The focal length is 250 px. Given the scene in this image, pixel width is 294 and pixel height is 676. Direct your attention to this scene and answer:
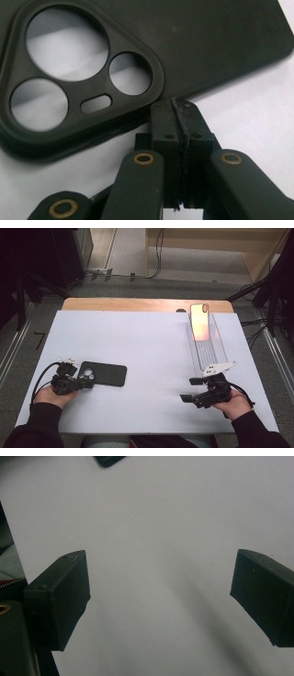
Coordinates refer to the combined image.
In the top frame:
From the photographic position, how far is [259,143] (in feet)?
0.45

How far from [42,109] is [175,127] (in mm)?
51

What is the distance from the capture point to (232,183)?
0.201ft

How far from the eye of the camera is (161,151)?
75mm

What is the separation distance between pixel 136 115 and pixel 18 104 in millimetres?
44

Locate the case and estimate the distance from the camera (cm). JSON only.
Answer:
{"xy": [132, 42], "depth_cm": 10.6}

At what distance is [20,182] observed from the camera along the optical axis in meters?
0.09

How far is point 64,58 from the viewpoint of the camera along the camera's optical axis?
0.10 metres

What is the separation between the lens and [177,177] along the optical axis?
76 millimetres

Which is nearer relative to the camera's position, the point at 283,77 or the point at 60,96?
the point at 60,96

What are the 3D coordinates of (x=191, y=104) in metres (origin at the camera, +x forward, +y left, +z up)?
(0.099, -0.018, 0.002)

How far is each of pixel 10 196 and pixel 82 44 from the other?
6.5 cm

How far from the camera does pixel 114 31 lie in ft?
0.34

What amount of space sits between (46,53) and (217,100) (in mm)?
85

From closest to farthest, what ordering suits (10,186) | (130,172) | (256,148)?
(130,172) < (10,186) < (256,148)

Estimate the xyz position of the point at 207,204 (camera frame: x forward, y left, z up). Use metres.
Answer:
(0.078, -0.019, -0.030)

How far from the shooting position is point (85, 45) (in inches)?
4.25

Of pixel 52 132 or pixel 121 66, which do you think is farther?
pixel 121 66
